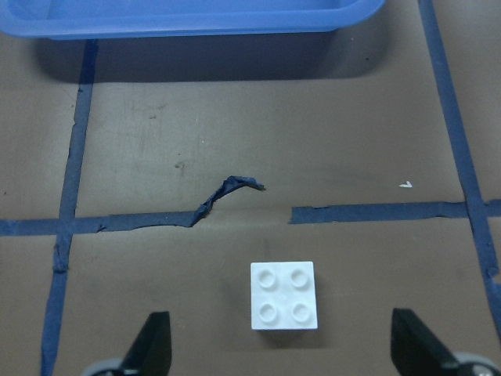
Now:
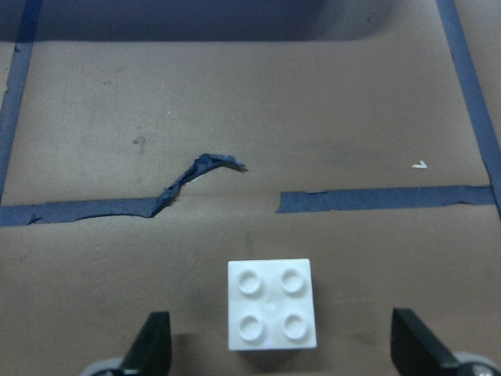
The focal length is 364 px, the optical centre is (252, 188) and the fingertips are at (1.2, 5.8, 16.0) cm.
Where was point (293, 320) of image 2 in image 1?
[300, 308]
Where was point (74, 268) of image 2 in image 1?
[133, 266]
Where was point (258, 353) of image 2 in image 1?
[274, 332]
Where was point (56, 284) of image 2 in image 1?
[120, 279]
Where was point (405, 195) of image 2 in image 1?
[393, 209]
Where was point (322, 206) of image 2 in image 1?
[325, 218]
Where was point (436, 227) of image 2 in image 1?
[418, 236]
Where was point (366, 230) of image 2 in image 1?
[361, 238]
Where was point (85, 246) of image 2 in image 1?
[140, 249]
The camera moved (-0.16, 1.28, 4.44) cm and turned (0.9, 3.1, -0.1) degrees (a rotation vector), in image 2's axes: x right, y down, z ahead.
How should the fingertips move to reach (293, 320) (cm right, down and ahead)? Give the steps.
Same point in image 1: (300, 308)
Lens distortion: small
Corrected for the turn = (300, 308) rotated by (-0.9, -3.1, 0.1) degrees = (280, 314)
Parallax in x = 280 - 293 = -13 px
Pixels from centre = 280 - 252 = 28 px
Depth = (focal length * move right - pixels from centre * move ahead) / parallax = (364 * (-0.16) - 28 * 4.44) / (-13) = (-58.24 - 124.32) / (-13) = -182.56 / (-13) = 14.0 cm
Right of the camera = (x - centre x) * depth / focal length = (293 - 252) * 14.0 / 364 = 1.6 cm
Down from the camera = (y - centre y) * depth / focal length = (320 - 188) * 14.0 / 364 = 5.1 cm
From the fingertips = (right, down, depth) - fingertips = (1.6, 5.1, 14.0) - (1.2, 5.8, 16.0) = (0.4, -0.7, -2.0) cm
Between the fingers? yes
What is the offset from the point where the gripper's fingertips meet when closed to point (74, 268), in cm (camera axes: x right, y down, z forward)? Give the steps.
Same point in image 1: (133, 266)
Lens distortion: small
Corrected for the turn = (133, 266) rotated by (-0.9, -3.1, 0.1) degrees = (110, 273)
Parallax in x = 110 - 74 = 36 px
Pixels from centre = 110 - 252 = -142 px
Depth = (focal length * move right - pixels from centre * move ahead) / parallax = (364 * (-0.16) - (-142) * 4.44) / 36 = (-58.24 - (-630.48)) / 36 = 572.24 / 36 = 15.9 cm
Right of the camera = (x - centre x) * depth / focal length = (74 - 252) * 15.9 / 364 = -7.8 cm
Down from the camera = (y - centre y) * depth / focal length = (268 - 188) * 15.9 / 364 = 3.5 cm
From the fingertips = (right, down, depth) - fingertips = (-7.8, 3.5, 15.9) - (1.2, 5.8, 16.0) = (-9.0, -2.3, -0.1) cm
Between the fingers? no
